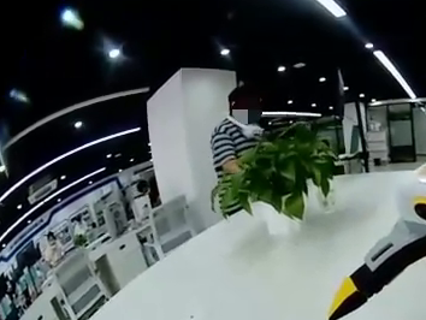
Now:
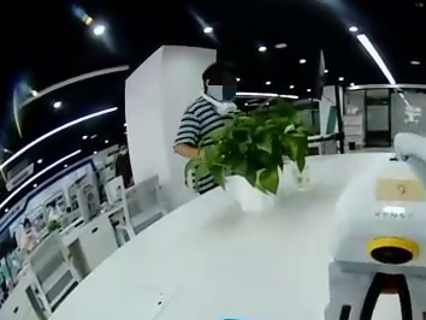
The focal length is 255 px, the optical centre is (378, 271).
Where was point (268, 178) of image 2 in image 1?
[294, 204]
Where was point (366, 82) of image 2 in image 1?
[387, 97]
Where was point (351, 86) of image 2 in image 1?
[373, 101]
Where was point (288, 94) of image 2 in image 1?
[311, 112]
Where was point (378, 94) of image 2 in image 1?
[400, 109]
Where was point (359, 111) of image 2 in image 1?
[382, 126]
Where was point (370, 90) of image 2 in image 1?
[391, 105]
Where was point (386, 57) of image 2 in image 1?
[404, 71]
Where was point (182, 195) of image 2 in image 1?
[210, 215]
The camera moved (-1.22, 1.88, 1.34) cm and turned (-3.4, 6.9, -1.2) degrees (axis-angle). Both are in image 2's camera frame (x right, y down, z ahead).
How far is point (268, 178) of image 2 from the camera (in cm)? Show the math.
Same point in image 1: (294, 204)
Lens distortion: too large to triangulate
Depth by eye ≈ 60.5 cm
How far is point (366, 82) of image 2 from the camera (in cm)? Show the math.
Same point in image 1: (387, 97)
Lens distortion: too large to triangulate
Depth by eye ≈ 470.4 cm
